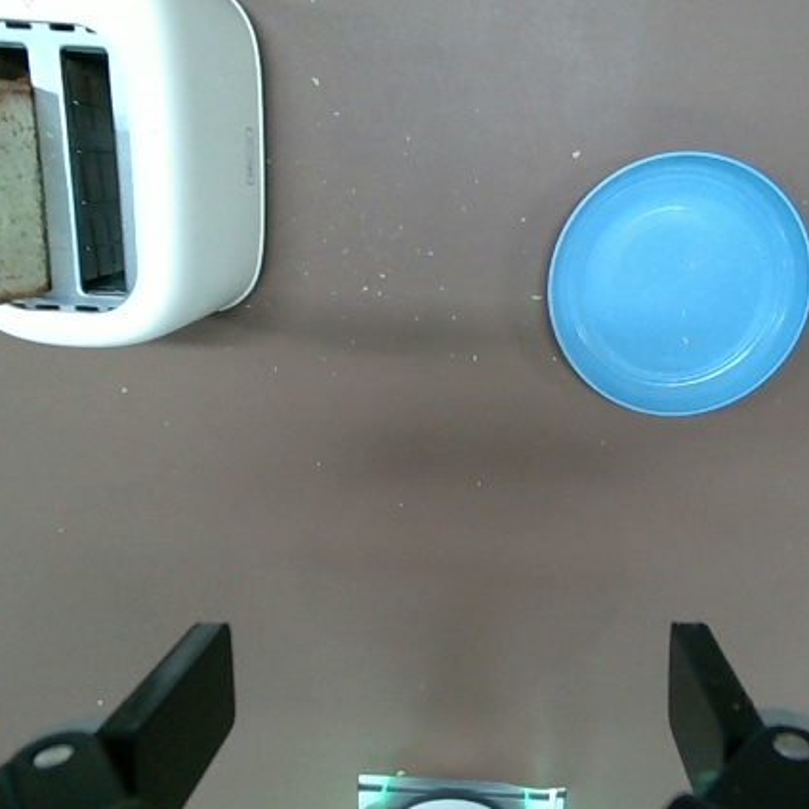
the toaster from gripper fingertips	0.354 meters
vertical TCP jog to the blue plate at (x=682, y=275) in wrist frame	up 0.091 meters
the blue plate left-right relation to gripper	right
